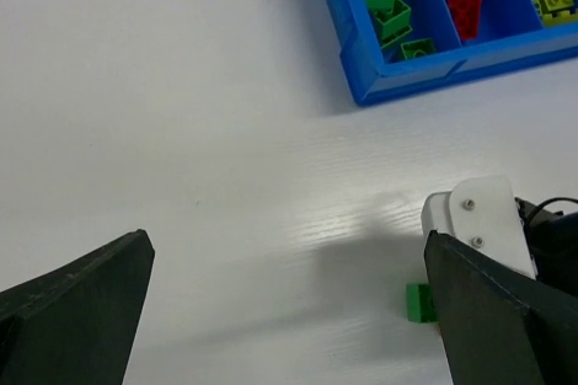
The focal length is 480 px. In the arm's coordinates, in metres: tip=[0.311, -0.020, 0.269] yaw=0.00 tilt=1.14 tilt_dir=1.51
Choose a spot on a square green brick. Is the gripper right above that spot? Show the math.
Square green brick: at (415, 46)
Spot straight below the gripper: (258, 286)
Gap right in the picture ~ 0.138 m
Gap up in the picture ~ 0.215 m
Picture right, in the arm's axes = (cos(yaw), sin(yaw)) = (cos(0.00), sin(0.00)) = (1.000, 0.000)
Picture up, in the arm's axes = (-sin(yaw), cos(yaw)) = (0.000, 1.000)
Move = gap right * picture right + gap up * picture up = 0.138 * (1.000, 0.000) + 0.215 * (0.000, 1.000) = (0.138, 0.215) m
Target = tip + move = (0.311, -0.020) + (0.138, 0.215) = (0.449, 0.195) m
Distance to move = sqrt(0.138**2 + 0.215**2) = 0.255 m
Lined up (within 0.02 m)? 0.255 >= 0.02, so no
